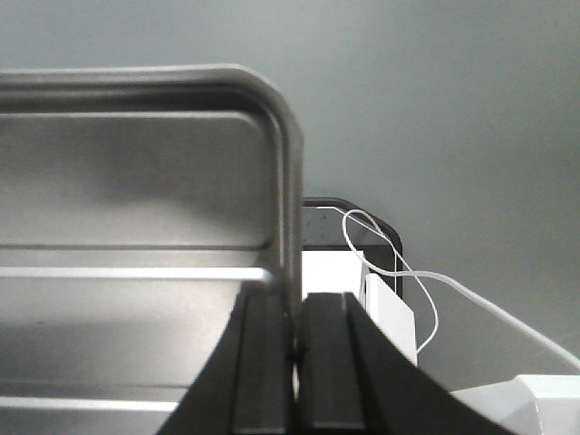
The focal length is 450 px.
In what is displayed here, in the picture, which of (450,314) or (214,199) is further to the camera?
(450,314)

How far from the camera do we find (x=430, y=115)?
920 mm

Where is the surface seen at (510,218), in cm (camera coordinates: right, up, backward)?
(52.6, -4.0, -107.0)

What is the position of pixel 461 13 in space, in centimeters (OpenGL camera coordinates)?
(35.9, 39.4, -94.0)

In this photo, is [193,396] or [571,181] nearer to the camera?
[193,396]

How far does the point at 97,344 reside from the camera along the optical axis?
13.3 centimetres

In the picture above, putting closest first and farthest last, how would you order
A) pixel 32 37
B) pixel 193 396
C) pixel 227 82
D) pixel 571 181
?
pixel 193 396, pixel 227 82, pixel 571 181, pixel 32 37

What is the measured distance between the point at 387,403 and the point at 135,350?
0.283 ft

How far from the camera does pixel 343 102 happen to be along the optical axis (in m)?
0.932

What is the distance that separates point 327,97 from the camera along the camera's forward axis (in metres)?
0.931

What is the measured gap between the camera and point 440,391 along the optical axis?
77mm

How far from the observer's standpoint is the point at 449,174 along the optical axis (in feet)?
3.302

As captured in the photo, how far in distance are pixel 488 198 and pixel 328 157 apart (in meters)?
0.388

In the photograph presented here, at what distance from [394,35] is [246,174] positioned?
910mm

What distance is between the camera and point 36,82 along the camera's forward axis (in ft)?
0.408

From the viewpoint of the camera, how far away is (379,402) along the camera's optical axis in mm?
74

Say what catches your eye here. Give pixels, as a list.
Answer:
- loose white cable (408,273)

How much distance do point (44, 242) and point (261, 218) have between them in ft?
0.199
